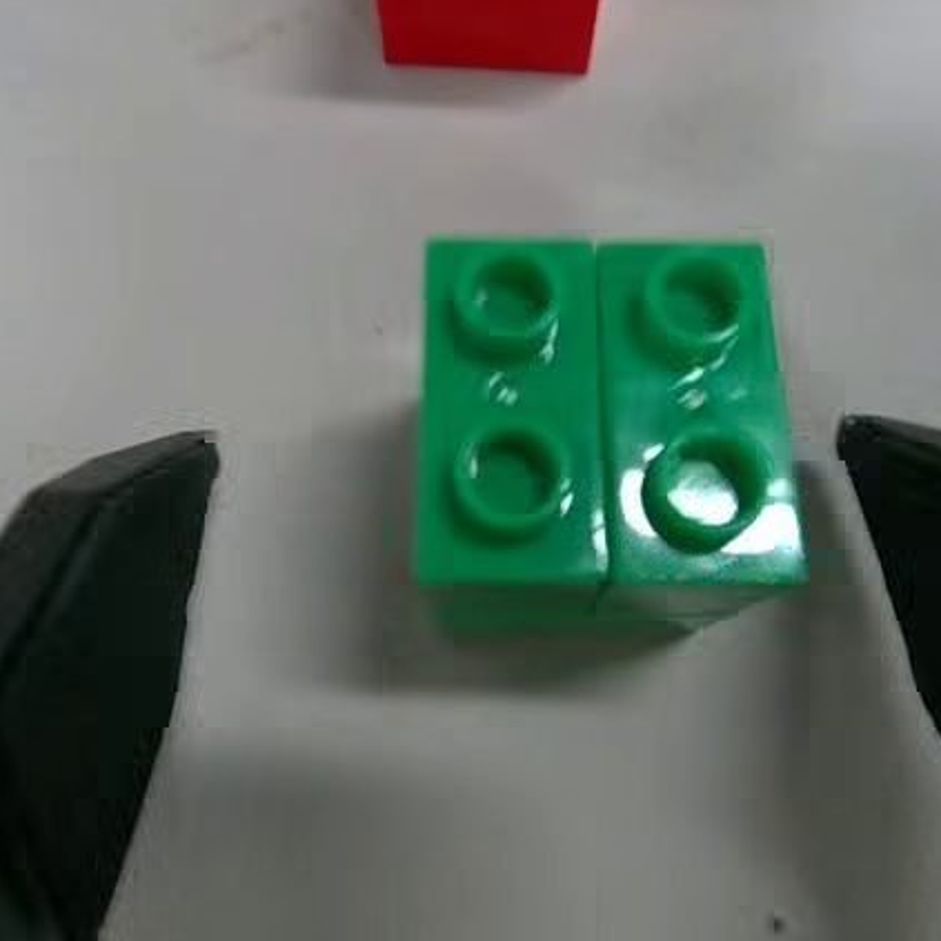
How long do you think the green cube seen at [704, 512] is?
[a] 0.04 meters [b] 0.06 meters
a

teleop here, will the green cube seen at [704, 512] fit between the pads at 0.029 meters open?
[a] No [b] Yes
b

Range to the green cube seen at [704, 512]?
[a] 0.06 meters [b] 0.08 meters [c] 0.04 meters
b

